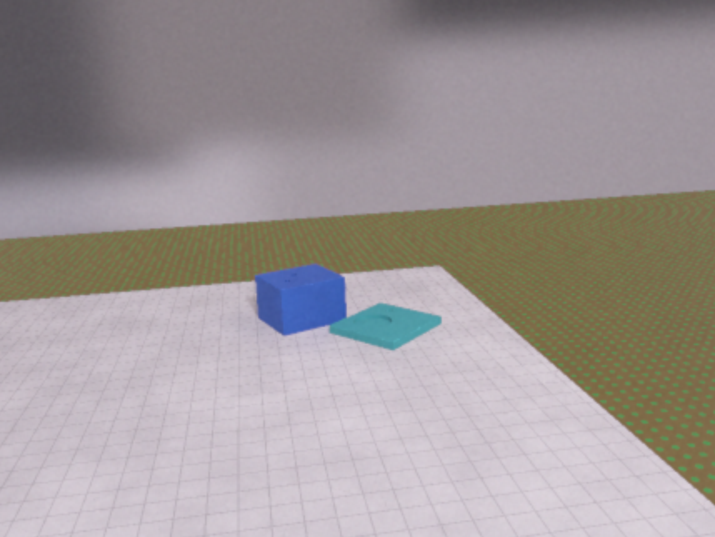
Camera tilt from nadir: 74°
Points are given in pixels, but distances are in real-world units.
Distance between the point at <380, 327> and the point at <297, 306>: 83 millimetres
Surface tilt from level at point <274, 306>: 90°
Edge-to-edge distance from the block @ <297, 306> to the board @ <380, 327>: 7 millimetres
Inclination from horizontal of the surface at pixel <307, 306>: 90°
